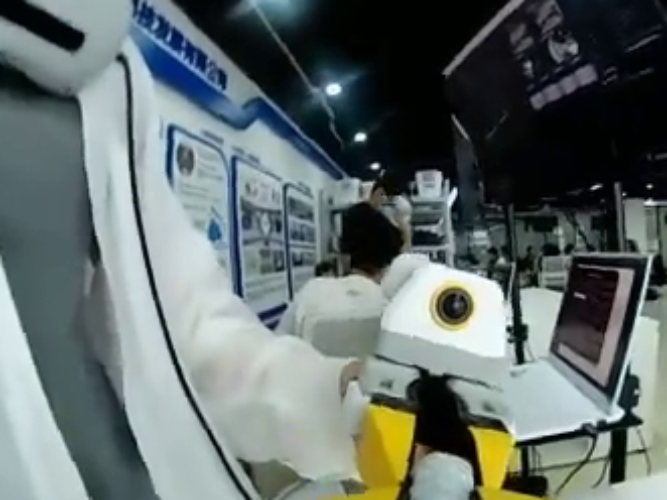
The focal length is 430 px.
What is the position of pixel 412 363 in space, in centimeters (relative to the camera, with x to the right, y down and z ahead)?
(4.5, 6.7, 24.1)

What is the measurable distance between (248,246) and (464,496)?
271.2 cm

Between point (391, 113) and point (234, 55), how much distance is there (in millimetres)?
2168

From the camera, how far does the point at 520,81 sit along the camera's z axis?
2.137ft

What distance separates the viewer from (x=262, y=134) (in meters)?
3.044

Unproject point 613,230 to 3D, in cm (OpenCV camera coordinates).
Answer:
(48.2, -4.6, 62.6)

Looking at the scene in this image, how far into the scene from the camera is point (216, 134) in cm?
245.6

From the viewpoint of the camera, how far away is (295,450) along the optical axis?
12.44 inches

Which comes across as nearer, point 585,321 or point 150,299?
point 150,299

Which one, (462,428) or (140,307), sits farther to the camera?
(140,307)

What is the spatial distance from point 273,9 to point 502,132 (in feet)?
7.869

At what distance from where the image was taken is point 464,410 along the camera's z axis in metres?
0.184

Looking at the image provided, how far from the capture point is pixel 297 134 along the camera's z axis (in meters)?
3.494

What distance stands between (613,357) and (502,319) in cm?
43.0

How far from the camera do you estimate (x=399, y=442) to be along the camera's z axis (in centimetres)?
14.6

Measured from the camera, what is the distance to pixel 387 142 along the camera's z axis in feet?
15.395

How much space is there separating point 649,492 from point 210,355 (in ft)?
2.146

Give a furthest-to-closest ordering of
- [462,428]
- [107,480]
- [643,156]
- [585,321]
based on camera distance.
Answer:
[585,321] → [643,156] → [107,480] → [462,428]

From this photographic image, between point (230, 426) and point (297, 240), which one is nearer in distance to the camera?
point (230, 426)

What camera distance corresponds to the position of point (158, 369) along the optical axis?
0.282 meters

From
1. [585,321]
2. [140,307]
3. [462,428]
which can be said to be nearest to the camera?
[462,428]

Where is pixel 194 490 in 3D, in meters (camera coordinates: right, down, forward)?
(-0.111, 0.163, 0.259)

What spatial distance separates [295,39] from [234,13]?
72.0 cm
